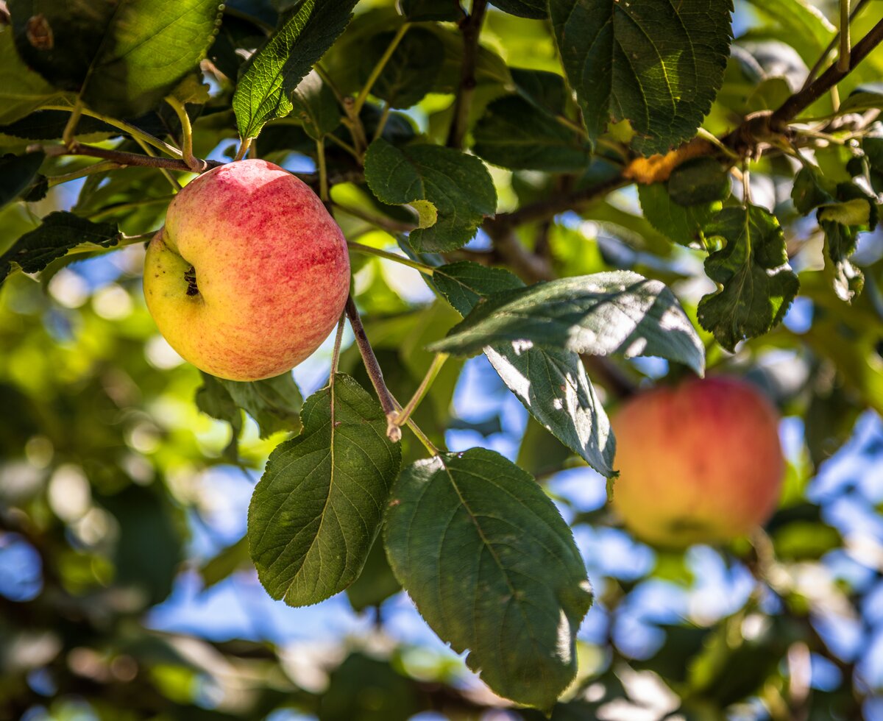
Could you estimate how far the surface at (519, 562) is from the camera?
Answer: about 422 mm
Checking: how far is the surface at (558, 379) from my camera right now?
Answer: about 447 mm
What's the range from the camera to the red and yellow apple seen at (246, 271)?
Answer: about 427 mm
